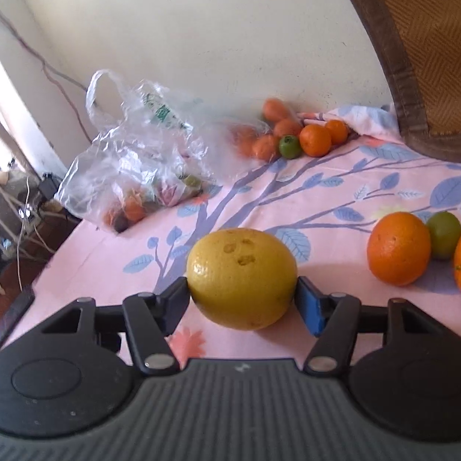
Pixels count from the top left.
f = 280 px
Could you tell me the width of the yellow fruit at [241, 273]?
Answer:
0.05 m or so.
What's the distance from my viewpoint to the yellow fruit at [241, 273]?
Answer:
0.12 m or so.
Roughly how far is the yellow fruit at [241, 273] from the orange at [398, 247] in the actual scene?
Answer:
The distance is about 0.08 m.
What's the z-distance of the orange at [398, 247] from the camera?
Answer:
I'd say 0.13 m.
